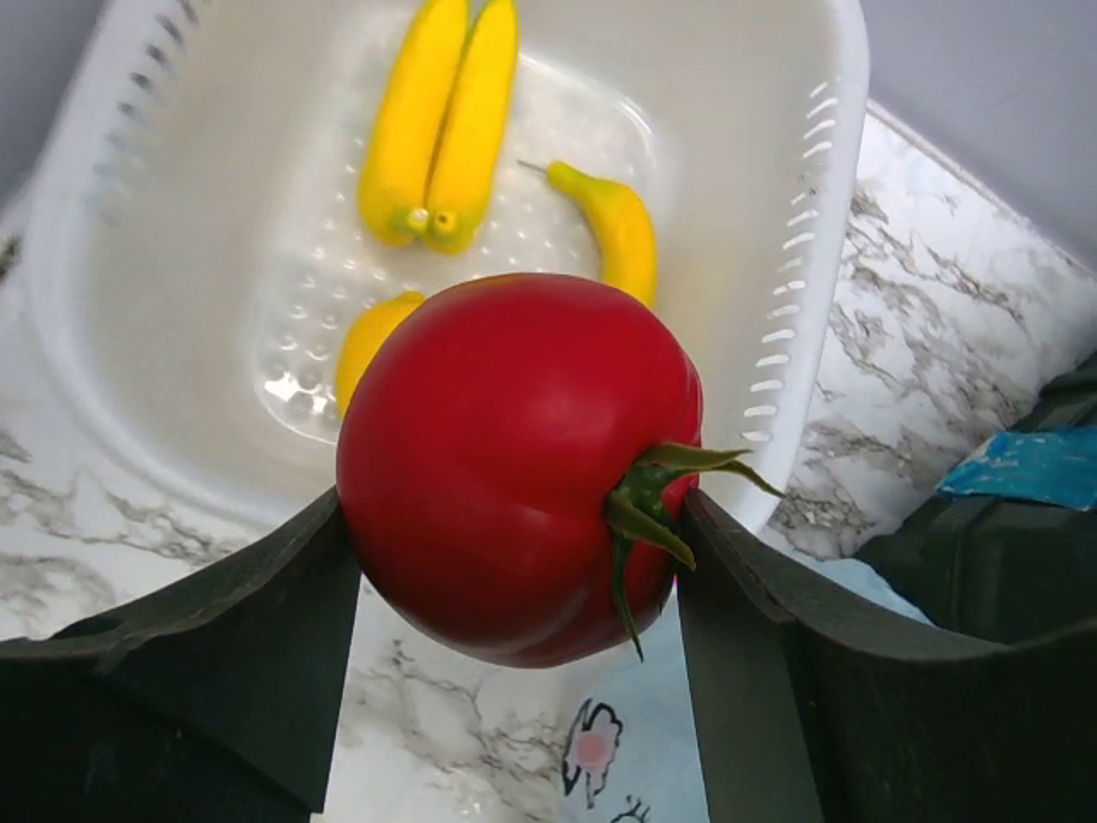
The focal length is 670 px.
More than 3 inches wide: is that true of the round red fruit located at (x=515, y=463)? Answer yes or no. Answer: No.
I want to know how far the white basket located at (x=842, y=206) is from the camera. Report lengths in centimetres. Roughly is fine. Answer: I'd say 30 centimetres.
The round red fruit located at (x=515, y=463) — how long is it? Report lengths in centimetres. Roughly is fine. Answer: close to 7 centimetres
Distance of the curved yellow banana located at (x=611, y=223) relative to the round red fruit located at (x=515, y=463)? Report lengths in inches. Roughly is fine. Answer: About 12 inches, straight-line.
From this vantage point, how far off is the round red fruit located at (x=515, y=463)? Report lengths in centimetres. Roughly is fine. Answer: It's about 11 centimetres away.
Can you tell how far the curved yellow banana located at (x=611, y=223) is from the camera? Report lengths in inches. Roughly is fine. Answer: I'd estimate 16 inches.
